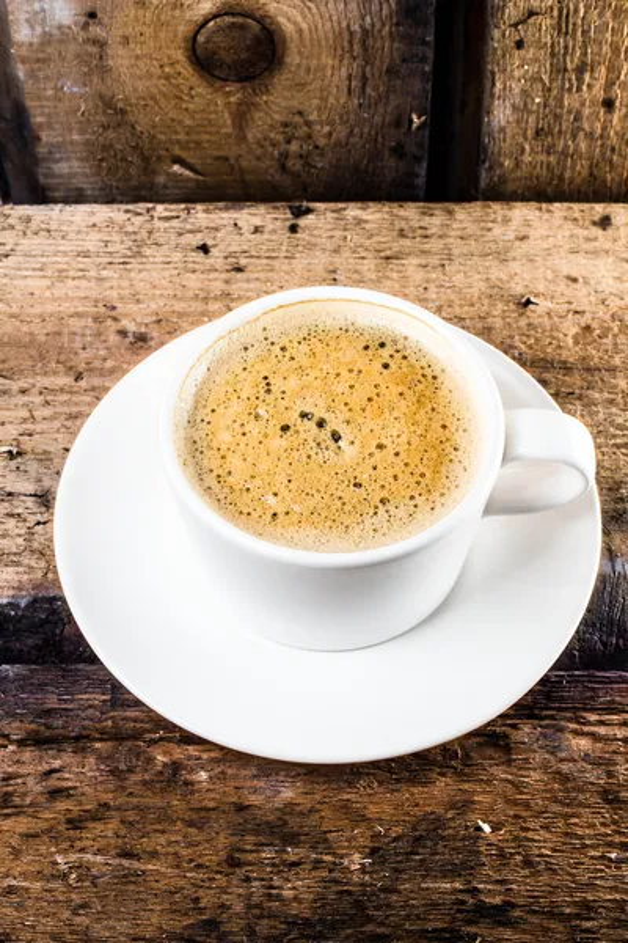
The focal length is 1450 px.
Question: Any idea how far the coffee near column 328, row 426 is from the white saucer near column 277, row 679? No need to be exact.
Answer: 7 cm.

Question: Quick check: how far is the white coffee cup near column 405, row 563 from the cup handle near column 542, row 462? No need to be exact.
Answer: 6 cm.

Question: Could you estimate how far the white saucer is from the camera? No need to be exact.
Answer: 37 cm.

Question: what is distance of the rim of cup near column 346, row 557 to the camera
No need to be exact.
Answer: 34 cm.

